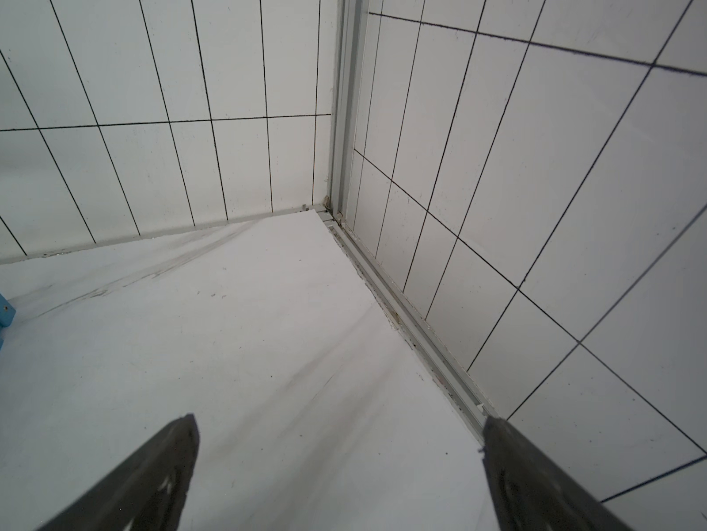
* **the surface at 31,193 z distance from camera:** 347 mm
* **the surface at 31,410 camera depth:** 232 mm
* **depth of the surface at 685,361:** 200 mm
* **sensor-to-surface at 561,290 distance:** 259 mm
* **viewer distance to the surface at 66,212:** 375 mm
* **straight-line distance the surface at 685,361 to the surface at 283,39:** 481 mm
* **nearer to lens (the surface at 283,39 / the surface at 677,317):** the surface at 677,317
